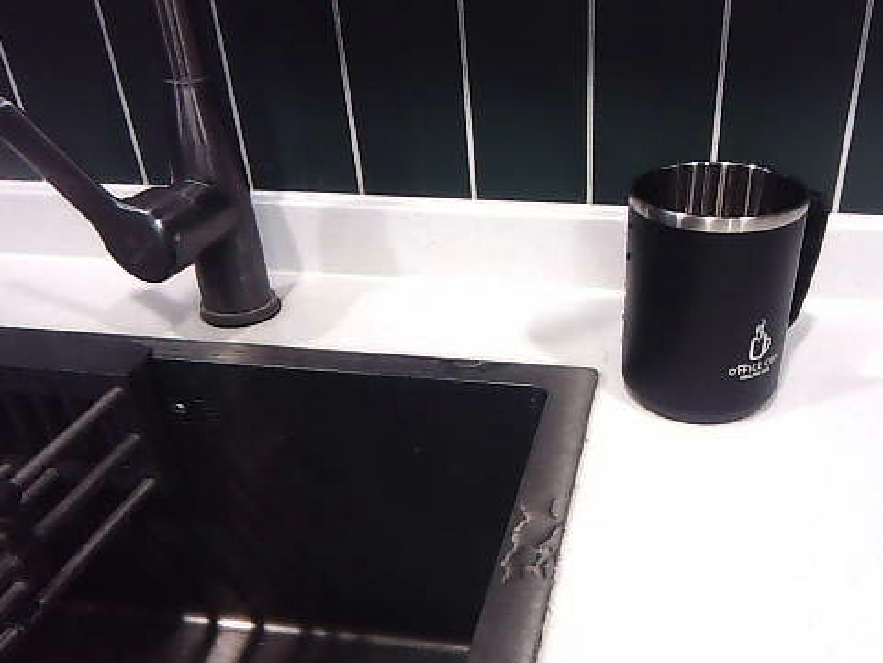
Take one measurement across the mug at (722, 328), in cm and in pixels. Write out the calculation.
Physical size: about 13.1 cm
Edges: (719, 420), (729, 162)
Apparent size = sqrt((729 - 719)^2 + (420 - 162)^2) = 258 px
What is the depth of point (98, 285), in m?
0.575
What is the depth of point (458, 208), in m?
0.552
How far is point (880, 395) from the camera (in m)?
0.448
